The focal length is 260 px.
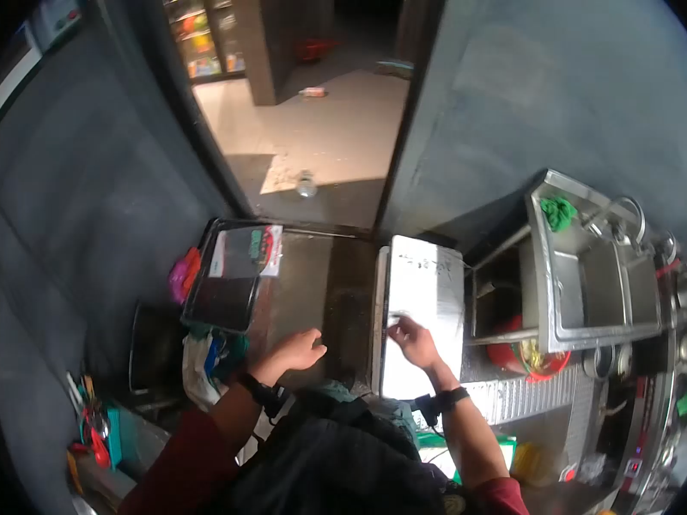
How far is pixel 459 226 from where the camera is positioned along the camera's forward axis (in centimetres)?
120.7

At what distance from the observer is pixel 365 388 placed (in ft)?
4.15

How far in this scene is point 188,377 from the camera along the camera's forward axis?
103.0 cm

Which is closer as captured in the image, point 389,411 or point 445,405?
point 445,405

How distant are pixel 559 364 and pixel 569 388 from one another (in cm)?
65.6

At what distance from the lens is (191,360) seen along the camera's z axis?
1.03m

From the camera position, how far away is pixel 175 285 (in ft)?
3.71

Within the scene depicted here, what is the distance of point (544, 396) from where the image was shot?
124.9cm

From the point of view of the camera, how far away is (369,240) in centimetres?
154.2

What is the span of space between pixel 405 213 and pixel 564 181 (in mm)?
711

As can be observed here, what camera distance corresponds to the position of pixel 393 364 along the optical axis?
0.96 meters

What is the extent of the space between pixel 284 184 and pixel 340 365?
4.310 feet

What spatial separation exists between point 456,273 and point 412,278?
259mm

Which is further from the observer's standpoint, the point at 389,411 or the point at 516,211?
the point at 516,211

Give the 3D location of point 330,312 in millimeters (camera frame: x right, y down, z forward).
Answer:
(-73, 296, 1414)

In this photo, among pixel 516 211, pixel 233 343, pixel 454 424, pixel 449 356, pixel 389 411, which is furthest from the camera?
pixel 233 343

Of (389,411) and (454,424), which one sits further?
(389,411)

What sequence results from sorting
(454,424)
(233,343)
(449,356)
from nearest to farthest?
(454,424)
(449,356)
(233,343)

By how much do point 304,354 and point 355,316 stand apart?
3.115ft

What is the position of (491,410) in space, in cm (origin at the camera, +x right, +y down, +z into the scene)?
(89.8, 94.3, 122.6)

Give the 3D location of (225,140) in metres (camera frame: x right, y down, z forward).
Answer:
(-1.042, -1.018, 1.988)

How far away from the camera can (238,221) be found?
137.7cm

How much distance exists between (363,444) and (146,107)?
52.57 inches
